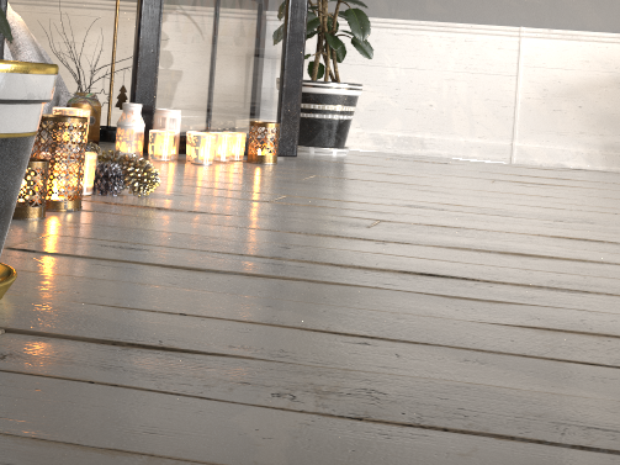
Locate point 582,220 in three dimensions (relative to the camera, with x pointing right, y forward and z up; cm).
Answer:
(68, 271, 3)

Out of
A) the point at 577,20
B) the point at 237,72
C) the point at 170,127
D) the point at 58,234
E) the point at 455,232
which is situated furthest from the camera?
the point at 577,20

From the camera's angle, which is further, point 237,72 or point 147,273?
point 237,72

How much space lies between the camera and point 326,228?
2.23 m

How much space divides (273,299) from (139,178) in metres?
1.09

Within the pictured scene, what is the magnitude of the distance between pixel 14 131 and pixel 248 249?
0.66 metres

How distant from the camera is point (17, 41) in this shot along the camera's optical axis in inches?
145

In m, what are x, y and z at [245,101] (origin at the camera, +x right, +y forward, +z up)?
(-0.23, 3.88, 0.46)

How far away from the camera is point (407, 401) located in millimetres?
1063

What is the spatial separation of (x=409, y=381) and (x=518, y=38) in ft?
12.4

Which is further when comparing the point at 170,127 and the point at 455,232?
the point at 170,127

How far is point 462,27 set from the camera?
15.5 feet

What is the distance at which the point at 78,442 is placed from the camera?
0.91m

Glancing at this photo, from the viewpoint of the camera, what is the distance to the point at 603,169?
183 inches

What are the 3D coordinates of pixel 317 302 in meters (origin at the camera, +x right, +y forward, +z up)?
(0.01, 1.52, -0.09)

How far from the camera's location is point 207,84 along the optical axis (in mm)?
3793

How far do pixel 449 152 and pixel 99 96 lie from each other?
1.68 meters

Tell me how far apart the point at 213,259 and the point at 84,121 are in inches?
23.3

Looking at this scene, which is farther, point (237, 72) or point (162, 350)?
point (237, 72)

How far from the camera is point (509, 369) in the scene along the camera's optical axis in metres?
1.22

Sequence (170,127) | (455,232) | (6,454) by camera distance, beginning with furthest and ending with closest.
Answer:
(170,127), (455,232), (6,454)

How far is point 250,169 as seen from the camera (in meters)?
3.48

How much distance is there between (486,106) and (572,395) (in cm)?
372
